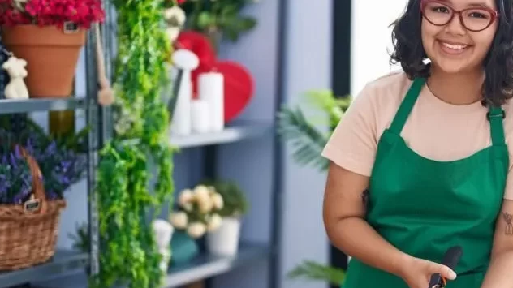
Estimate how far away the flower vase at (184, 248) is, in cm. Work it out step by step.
Edge pixels: (179, 230), (179, 266)
Actual size ≈ 12.8 cm
Apparent size = 266 - 230 = 36 px
Focal length ≈ 1050 px
Distance from the camera = focal length × actual size / apparent size = 1050 × 12.8 / 36 = 373.3 cm
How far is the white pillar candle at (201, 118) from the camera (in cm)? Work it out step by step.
Edge pixels: (199, 99), (201, 133)
Actual size ≈ 11.7 cm
Apparent size = √((201 - 199)² + (133 - 99)²) = 34 px
Distance from the camera = focal length × actual size / apparent size = 1050 × 11.7 / 34 = 361.3 cm
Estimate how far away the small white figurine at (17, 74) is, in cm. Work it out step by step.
Edge pixels: (13, 55), (16, 99)
Actual size ≈ 11.7 cm
Apparent size = √((16 - 13)² + (99 - 55)²) = 44 px
Distance from the camera = focal length × actual size / apparent size = 1050 × 11.7 / 44 = 279.2 cm
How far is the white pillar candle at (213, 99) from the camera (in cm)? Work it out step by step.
Edge pixels: (210, 71), (211, 130)
Actual size ≈ 20.9 cm
Apparent size = √((211 - 210)² + (130 - 71)²) = 59 px
Distance from the camera = focal length × actual size / apparent size = 1050 × 20.9 / 59 = 371.9 cm
